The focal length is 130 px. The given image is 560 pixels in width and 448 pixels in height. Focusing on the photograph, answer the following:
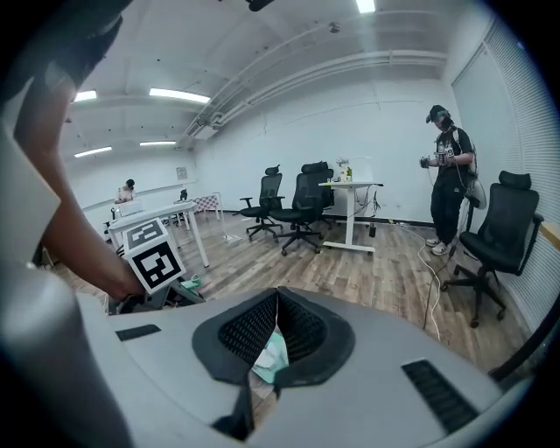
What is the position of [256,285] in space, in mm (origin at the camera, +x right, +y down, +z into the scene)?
(-183, 546, 1078)

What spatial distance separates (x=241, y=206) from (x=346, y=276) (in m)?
3.63

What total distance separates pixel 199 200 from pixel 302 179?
270.4cm

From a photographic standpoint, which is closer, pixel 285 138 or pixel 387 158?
pixel 387 158

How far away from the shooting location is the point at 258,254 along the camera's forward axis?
5.262ft

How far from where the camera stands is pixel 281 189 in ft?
10.08

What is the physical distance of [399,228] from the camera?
5.581 ft

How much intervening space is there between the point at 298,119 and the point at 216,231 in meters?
2.95

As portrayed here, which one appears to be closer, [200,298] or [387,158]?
[200,298]

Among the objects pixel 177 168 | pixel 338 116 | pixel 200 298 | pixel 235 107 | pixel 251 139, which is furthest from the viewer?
pixel 177 168

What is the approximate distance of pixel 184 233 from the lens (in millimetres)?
2800

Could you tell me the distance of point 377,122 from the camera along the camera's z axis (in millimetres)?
1576

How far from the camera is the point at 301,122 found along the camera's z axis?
2.32m

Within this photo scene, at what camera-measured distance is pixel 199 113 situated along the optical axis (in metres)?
2.48

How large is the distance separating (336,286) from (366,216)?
182.5 centimetres

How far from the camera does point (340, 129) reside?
77.52 inches

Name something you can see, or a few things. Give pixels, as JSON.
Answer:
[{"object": "teal dustpan", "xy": [274, 350]}]

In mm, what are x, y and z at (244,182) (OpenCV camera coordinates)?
(-971, -1192, 3691)
